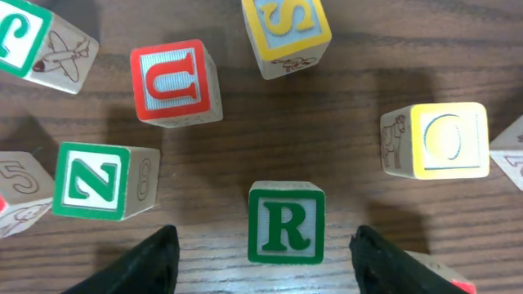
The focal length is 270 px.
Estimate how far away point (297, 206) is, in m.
0.10
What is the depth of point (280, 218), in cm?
10.3
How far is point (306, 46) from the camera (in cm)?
10.6
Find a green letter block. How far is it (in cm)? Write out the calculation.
Position in the image: (286, 202)
Edges: (248, 221), (323, 223)
Apparent size = √((323 − 248)² + (223 − 221)²) = 75 px
Real size ≈ 2.9 cm
Depth = focal length × real size ÷ apparent size = 270 × 2.9 ÷ 75 = 10.4 cm
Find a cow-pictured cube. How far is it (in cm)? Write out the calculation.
Position in the image: (435, 133)
Edges: (433, 104), (435, 178)
Apparent size = √((435 − 433)² + (178 − 104)²) = 74 px
Real size ≈ 2.9 cm
Depth = focal length × real size ÷ apparent size = 270 × 2.9 ÷ 74 = 10.6 cm
